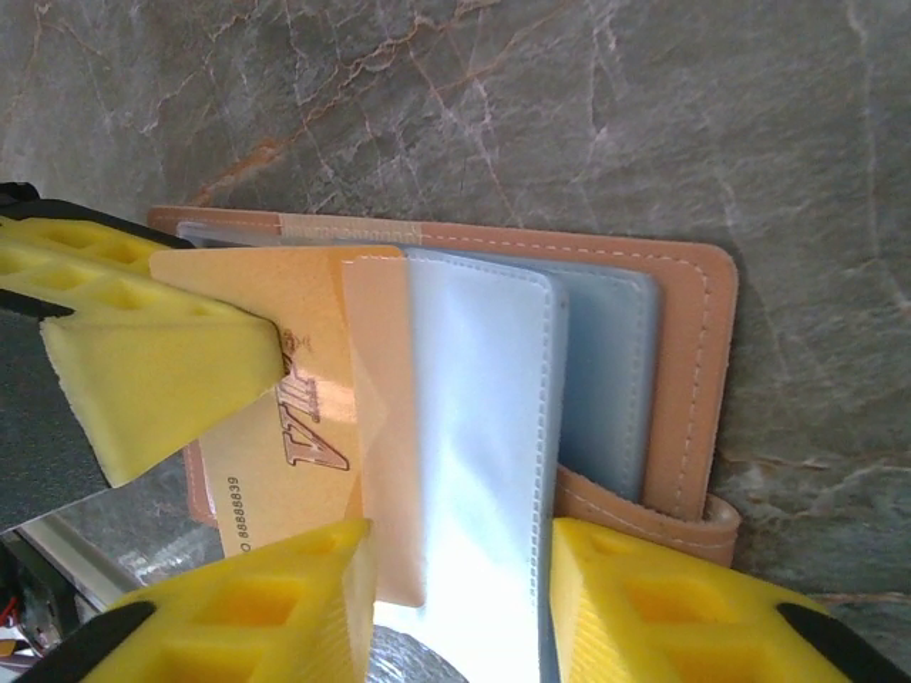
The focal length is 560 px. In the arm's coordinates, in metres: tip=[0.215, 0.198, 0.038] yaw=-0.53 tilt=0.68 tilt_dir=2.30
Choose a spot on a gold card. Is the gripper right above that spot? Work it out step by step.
Gold card: pixel (271, 427)
Going straight down, the gripper lands at: (494, 521)
Gap right in the image: about -0.056 m
Gap up in the image: about 0.005 m
Image right, in the arm's axes = (cos(yaw), sin(yaw)) = (cos(-0.53), sin(-0.53)) = (0.863, -0.506)
Image up, in the arm's axes = (-sin(yaw), cos(yaw)) = (0.506, 0.863)
Move = gap right * image right + gap up * image up = -0.056 * (0.863, -0.506) + 0.005 * (0.506, 0.863) = (-0.046, 0.033) m
Target = tip + move = (0.215, 0.198) + (-0.046, 0.033) = (0.169, 0.231) m
Length of the move = sqrt((-0.046)^2 + 0.033^2) = 0.057 m
Lined up (within 0.02 m)? 0.057 >= 0.02, so no
